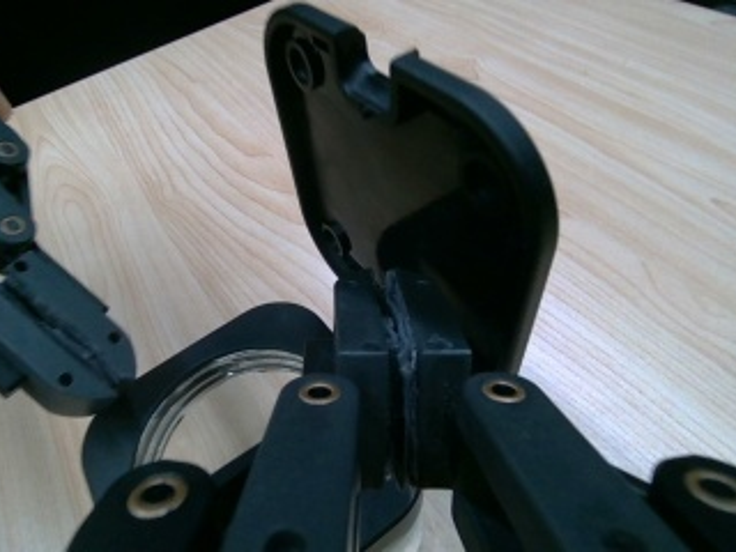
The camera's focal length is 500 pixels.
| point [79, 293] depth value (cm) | 12.0 |
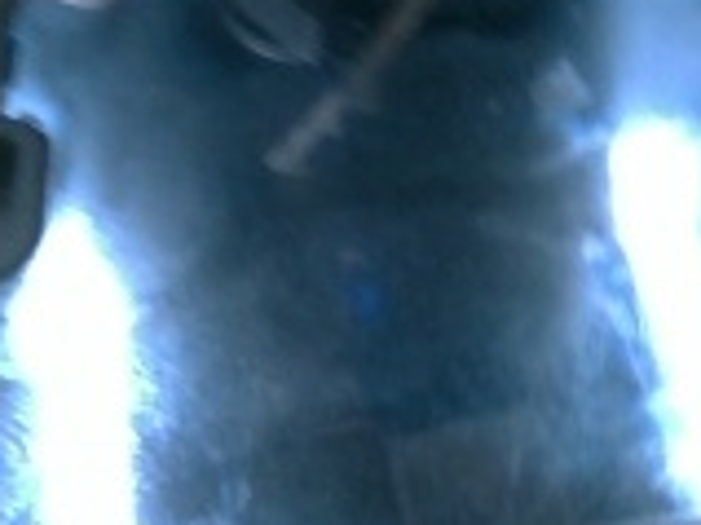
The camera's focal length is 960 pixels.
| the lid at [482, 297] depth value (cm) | 6.2 |
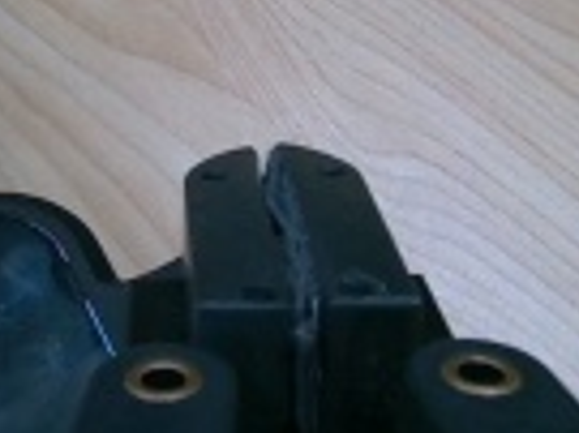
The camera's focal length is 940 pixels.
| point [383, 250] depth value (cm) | 8.8 |
